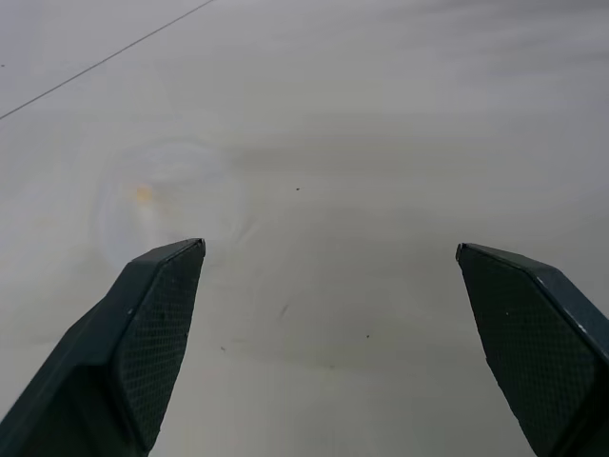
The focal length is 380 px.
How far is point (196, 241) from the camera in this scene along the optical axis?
0.322 feet

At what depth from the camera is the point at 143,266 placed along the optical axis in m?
0.073

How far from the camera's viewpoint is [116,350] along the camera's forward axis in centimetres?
5.7

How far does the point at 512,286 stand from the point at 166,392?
0.240ft

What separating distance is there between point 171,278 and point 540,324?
0.071 metres

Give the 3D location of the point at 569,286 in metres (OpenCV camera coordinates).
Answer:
(0.049, 0.011, 0.069)

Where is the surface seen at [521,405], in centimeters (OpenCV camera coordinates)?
(4.2, 3.4, 7.2)

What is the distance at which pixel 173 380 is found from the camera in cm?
7.7

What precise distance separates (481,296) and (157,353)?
0.242 feet

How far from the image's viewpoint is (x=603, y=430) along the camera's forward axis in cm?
5.6

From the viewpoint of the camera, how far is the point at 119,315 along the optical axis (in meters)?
0.061

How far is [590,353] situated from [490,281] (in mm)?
29

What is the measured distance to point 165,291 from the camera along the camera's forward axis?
73mm

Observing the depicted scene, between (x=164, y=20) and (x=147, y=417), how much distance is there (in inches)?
15.60

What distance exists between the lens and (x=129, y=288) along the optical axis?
67mm

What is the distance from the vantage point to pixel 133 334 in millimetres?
61

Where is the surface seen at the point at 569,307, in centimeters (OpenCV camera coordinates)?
(4.6, 1.4, 6.4)
